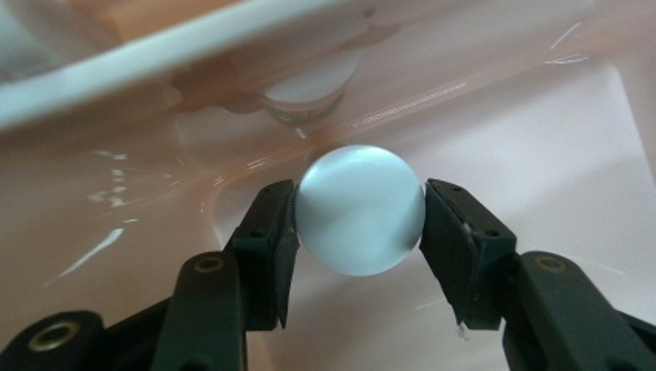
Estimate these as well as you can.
Width across the pale round ball, please.
A) 4 centimetres
B) 11 centimetres
C) 2 centimetres
D) 6 centimetres
A
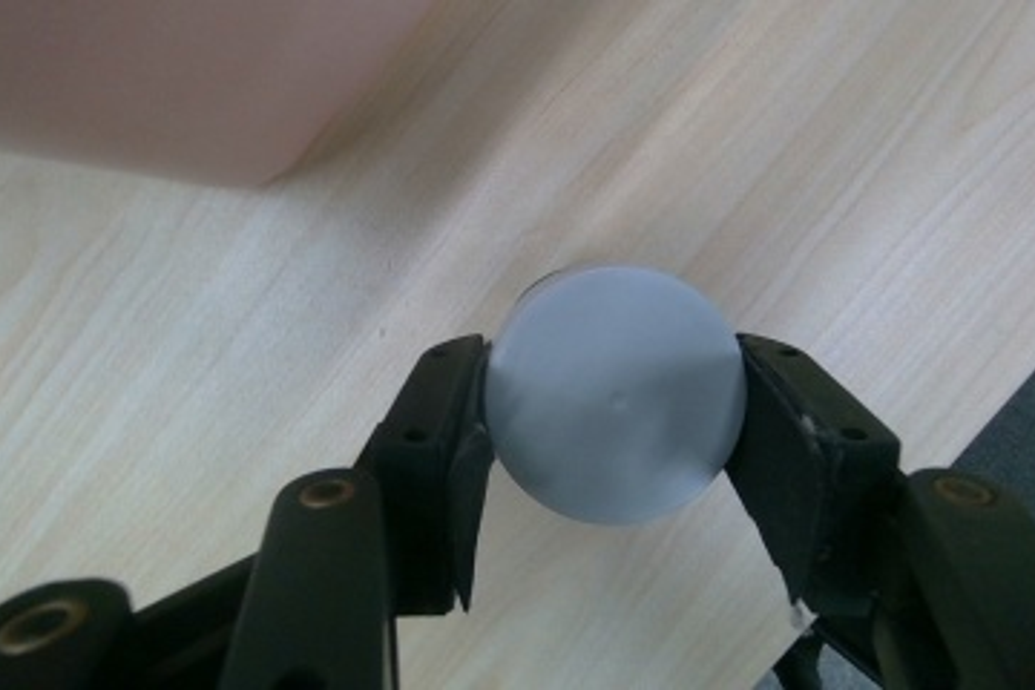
Width across the cylinder, please.
A) 6 centimetres
B) 4 centimetres
C) 17 centimetres
D) 10 centimetres
B
